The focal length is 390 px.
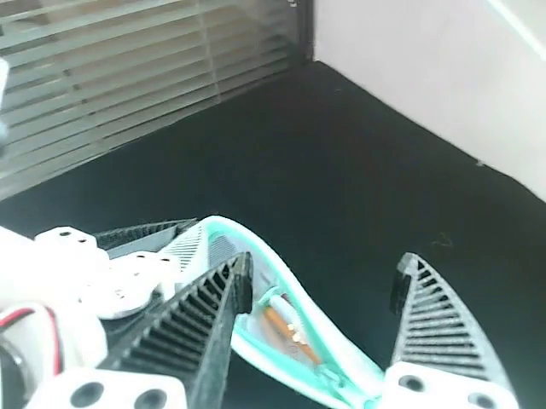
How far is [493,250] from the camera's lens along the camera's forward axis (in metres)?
0.44

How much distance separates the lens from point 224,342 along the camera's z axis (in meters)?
0.10

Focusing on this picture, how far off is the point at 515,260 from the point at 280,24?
0.52m

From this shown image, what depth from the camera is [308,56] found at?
2.488ft

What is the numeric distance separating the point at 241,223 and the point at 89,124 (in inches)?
11.49

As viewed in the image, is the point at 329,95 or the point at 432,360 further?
the point at 329,95

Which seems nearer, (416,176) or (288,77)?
(416,176)

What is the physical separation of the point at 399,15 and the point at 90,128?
47.7cm

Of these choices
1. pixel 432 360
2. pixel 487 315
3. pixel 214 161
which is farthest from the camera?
pixel 214 161

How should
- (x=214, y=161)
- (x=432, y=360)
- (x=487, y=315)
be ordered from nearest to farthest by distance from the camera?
(x=432, y=360) → (x=487, y=315) → (x=214, y=161)

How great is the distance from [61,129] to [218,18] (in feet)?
0.97

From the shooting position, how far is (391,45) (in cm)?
57.1

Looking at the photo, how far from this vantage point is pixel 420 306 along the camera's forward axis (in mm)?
101

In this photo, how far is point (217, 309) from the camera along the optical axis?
0.10 meters

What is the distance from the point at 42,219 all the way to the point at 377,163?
485mm

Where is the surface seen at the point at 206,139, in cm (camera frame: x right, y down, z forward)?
(-10.4, -9.9, 63.7)

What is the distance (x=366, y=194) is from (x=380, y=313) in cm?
17.1

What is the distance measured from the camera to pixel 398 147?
579mm

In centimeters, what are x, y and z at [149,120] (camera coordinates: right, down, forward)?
(-20.0, -13.1, 64.6)

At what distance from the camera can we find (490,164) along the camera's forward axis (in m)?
0.53

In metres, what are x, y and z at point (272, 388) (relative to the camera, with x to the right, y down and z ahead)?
(0.002, 0.178, 0.367)

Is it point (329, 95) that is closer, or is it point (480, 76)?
point (480, 76)

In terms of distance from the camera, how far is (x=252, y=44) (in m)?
0.68
